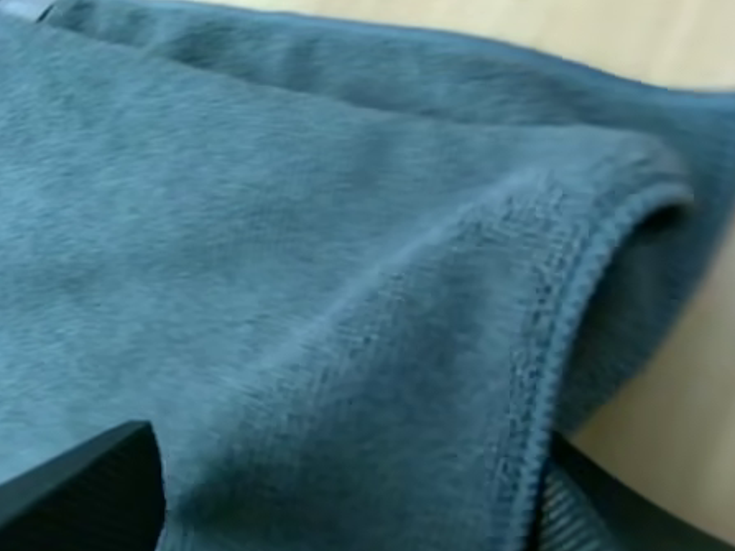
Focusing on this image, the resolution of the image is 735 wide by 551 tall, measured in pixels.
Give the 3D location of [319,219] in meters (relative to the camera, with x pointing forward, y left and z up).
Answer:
(0.145, 0.011, 0.013)

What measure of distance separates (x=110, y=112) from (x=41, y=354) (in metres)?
0.071

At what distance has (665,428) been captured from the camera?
0.103m

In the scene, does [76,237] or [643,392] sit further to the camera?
[76,237]

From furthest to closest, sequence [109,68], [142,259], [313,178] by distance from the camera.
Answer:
[109,68]
[142,259]
[313,178]

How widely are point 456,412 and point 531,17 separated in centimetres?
8.5

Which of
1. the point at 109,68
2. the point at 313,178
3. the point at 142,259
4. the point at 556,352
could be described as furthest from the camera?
the point at 109,68

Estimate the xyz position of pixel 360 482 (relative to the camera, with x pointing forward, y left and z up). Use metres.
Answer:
(0.115, 0.001, -0.037)

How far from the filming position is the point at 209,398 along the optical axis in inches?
5.54

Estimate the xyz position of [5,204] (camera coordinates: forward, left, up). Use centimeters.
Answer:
(20.5, 11.2, 2.2)

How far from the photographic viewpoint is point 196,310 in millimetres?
158

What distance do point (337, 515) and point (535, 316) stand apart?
0.052m

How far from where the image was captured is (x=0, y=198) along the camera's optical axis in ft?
0.679

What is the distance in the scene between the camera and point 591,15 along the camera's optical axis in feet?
0.417

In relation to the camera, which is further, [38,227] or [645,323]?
[38,227]

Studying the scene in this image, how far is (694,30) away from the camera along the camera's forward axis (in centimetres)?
11.5

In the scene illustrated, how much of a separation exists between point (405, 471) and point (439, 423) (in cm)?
1.1

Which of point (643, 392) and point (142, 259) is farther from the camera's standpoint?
point (142, 259)

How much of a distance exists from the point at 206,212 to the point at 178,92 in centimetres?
4.0

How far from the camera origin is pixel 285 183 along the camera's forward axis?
15.3 cm

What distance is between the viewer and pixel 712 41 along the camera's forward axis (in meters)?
0.113

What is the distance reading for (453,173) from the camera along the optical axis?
130 mm

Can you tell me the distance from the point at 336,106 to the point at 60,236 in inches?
3.71
